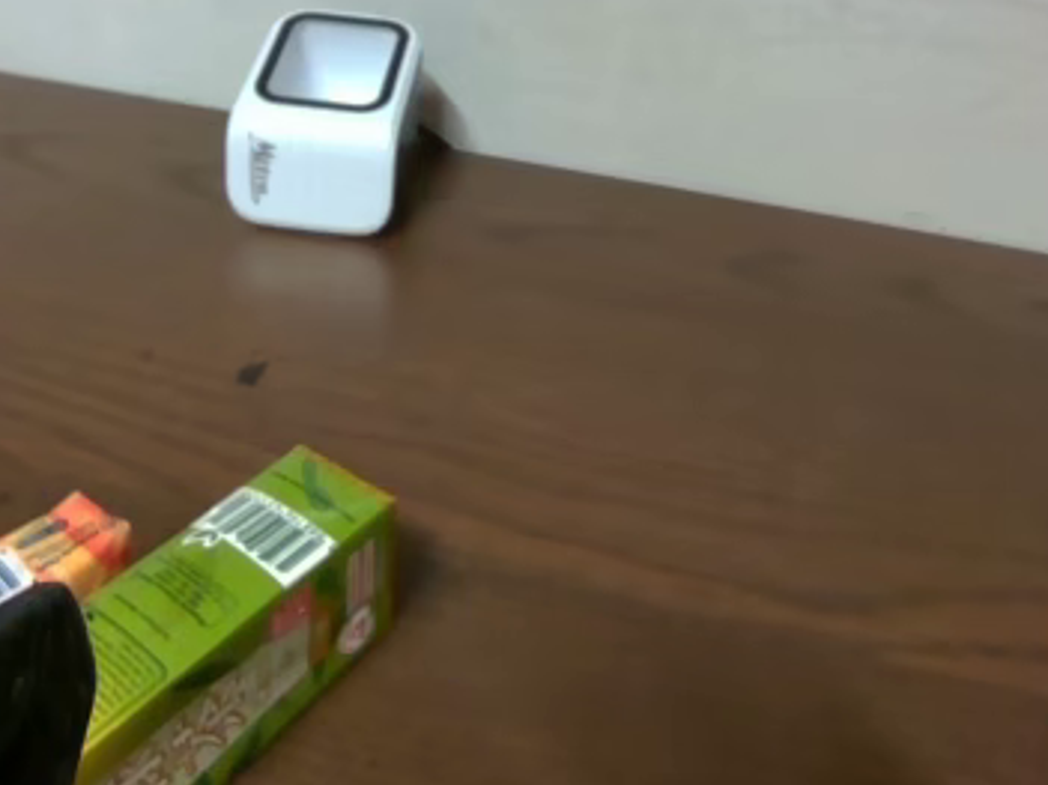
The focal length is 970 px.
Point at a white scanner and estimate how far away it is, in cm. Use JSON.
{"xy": [323, 102], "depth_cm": 48.7}
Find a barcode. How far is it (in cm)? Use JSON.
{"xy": [264, 529], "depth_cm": 24.5}
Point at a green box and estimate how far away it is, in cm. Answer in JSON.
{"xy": [240, 619], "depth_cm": 22.1}
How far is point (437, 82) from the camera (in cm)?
59.4
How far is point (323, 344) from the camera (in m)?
0.422
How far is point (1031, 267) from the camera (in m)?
0.549
